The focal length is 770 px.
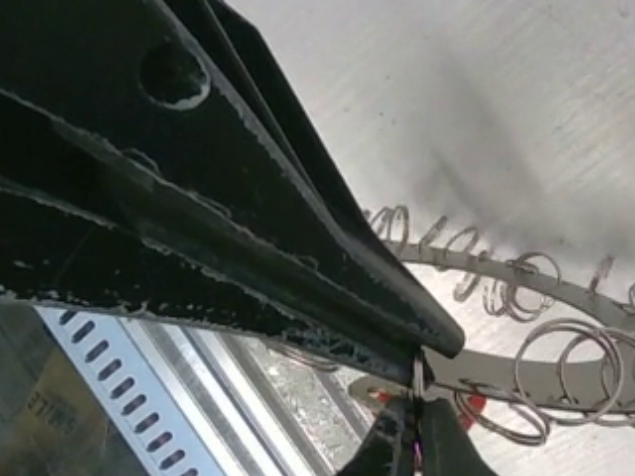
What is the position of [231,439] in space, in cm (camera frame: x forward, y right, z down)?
(36.5, -4.0, 9.5)

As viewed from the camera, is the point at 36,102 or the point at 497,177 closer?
the point at 36,102

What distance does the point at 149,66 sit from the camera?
9.8 cm

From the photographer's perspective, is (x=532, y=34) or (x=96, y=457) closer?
(x=532, y=34)

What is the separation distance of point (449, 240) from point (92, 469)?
0.743 ft

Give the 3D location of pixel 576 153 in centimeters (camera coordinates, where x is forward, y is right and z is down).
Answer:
(28.3, 9.6, -3.2)

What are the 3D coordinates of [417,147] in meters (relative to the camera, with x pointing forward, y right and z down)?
(0.309, 0.040, -0.035)

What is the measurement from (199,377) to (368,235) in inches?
9.10

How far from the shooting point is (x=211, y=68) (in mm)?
103

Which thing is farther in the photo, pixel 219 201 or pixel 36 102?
pixel 219 201

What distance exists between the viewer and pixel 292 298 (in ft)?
0.41

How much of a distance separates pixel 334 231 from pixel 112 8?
0.156ft

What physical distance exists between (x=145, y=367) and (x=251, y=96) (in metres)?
0.27

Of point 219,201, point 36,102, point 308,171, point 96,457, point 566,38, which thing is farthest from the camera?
point 96,457

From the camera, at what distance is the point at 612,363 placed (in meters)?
0.17

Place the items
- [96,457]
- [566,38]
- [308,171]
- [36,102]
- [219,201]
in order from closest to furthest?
[36,102]
[219,201]
[308,171]
[566,38]
[96,457]

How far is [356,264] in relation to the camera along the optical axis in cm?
12.7

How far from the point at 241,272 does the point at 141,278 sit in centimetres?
1.5

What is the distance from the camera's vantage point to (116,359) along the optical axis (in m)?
0.39

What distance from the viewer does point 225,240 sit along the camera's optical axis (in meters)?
0.12

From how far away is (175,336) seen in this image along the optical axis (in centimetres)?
36.9

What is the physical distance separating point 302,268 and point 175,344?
0.26m

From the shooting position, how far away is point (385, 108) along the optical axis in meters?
0.31
